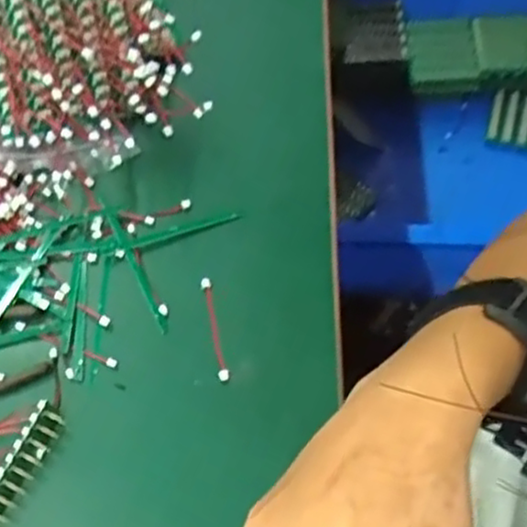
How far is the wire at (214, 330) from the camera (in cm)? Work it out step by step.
Edge pixels: (203, 278), (225, 383)
Physical size ≈ 5.7 cm
Size in pixels = √((225 − 203)² + (383 − 278)²) = 107 px
Focal length ≈ 710 px
Depth = focal length × physical size / size in pixels = 710 × 5.7 / 107 = 37.8 cm
